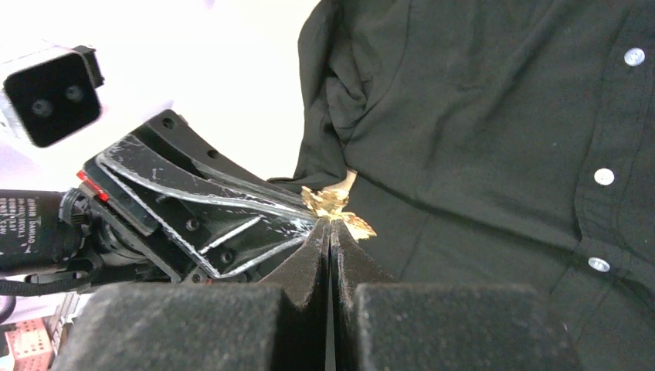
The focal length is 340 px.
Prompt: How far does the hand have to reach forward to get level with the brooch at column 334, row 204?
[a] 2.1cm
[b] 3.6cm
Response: [a] 2.1cm

